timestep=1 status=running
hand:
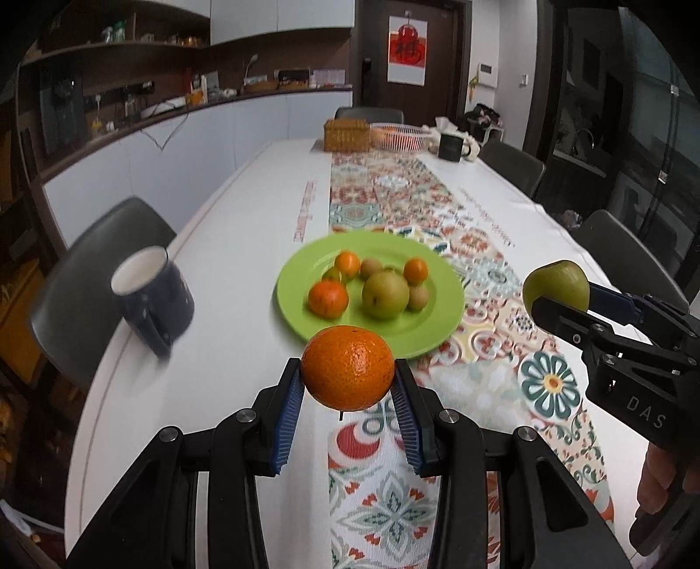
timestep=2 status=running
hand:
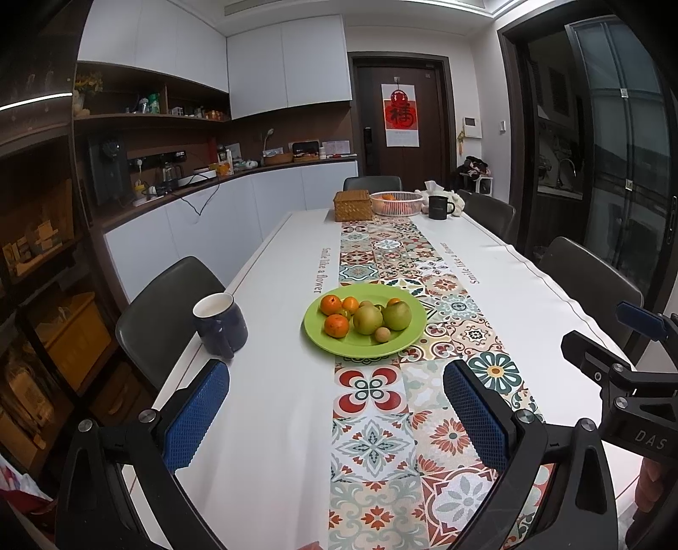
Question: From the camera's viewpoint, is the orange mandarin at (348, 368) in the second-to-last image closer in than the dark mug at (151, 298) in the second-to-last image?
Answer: yes

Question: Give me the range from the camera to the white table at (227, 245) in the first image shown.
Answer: Roughly 16.1 inches from the viewpoint.

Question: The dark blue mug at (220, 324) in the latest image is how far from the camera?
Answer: About 15.5 inches from the camera.

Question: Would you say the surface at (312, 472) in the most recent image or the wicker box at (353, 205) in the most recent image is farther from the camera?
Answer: The wicker box at (353, 205) in the most recent image is the farther one.

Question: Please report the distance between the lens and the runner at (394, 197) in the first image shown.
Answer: Its depth is about 21.3 inches.

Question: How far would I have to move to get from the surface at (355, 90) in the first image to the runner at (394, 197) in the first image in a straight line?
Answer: Straight line: 71.5 inches.

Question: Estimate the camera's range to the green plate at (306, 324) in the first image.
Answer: Approximately 10.6 inches.

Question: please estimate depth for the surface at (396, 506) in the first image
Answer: Roughly 6.3 inches from the viewpoint.

